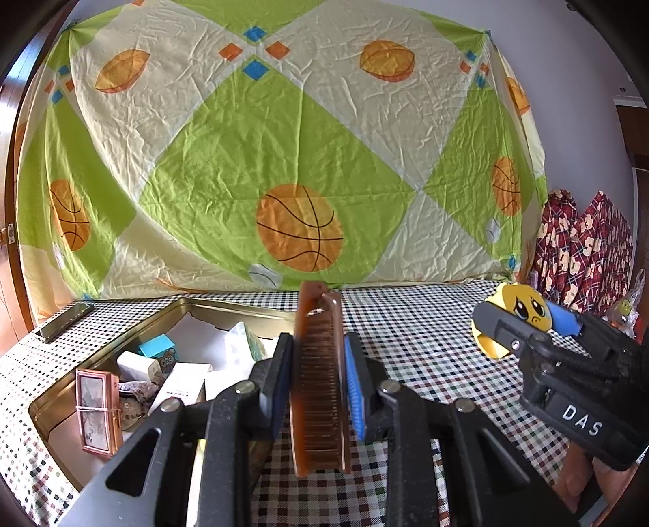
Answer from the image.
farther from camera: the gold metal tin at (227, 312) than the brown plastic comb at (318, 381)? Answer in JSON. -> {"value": true}
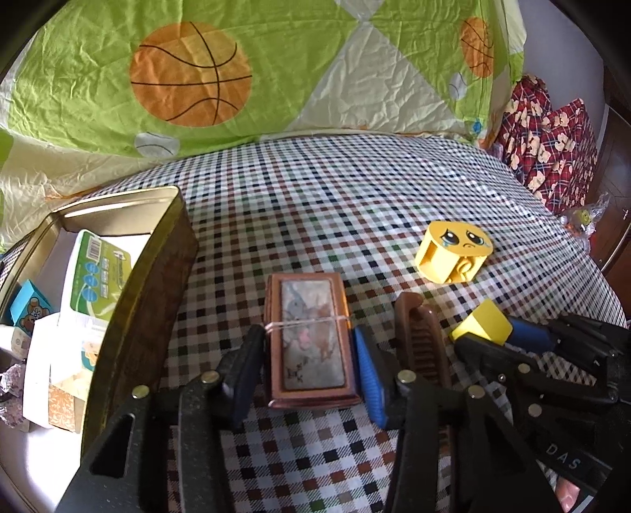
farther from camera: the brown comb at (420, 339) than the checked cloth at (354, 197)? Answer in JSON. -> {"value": false}
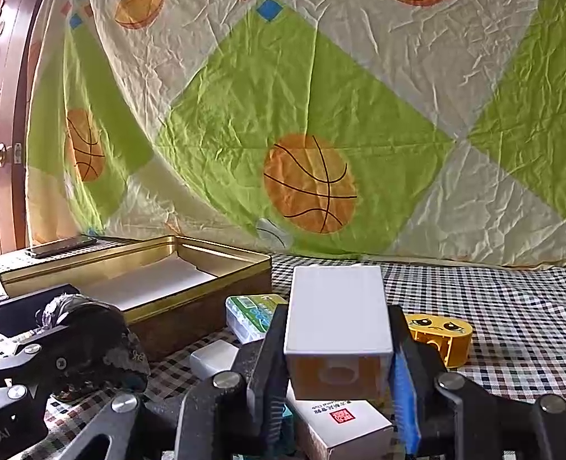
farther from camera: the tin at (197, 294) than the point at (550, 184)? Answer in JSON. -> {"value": false}
